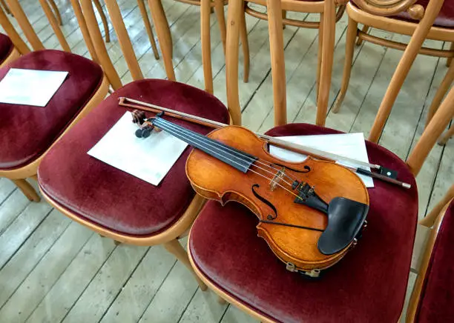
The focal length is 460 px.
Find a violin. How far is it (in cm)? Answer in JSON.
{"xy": [278, 192], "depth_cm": 86.3}
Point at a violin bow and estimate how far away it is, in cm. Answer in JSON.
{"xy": [272, 141], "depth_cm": 99.4}
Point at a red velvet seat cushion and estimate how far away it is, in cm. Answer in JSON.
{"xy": [116, 184], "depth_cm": 99.2}
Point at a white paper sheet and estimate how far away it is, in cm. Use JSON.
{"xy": [329, 146], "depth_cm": 99.8}
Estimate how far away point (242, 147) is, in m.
0.944
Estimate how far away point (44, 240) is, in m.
1.371
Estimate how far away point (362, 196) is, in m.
0.841
